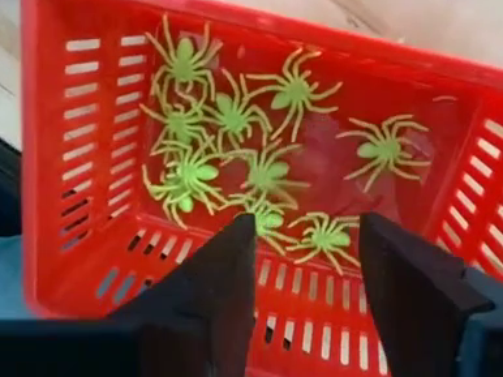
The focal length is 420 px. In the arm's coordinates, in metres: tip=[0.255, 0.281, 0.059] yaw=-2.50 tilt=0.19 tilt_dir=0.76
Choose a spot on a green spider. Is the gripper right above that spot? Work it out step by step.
Green spider: pixel (383, 150)
Going straight down, the gripper lands at: (330, 146)
Offset right in the picture ~ 0.021 m
Offset up in the picture ~ -0.001 m
Picture right, in the arm's axes = (cos(yaw), sin(yaw)) = (cos(-2.50), sin(-2.50)) = (-0.801, -0.598)
Picture up, in the arm's axes = (-sin(yaw), cos(yaw)) = (0.598, -0.801)
Move = offset right * picture right + offset up * picture up = 0.021 * (-0.801, -0.598) + (-0.001) * (0.598, -0.801) = (-0.017, -0.012) m
Target = tip + move = (0.255, 0.281) + (-0.017, -0.012) = (0.238, 0.269) m
Length of the move = sqrt((-0.017)**2 + (-0.012)**2) = 0.021 m
Lined up (within 0.02 m)? 0.021 >= 0.02, so no
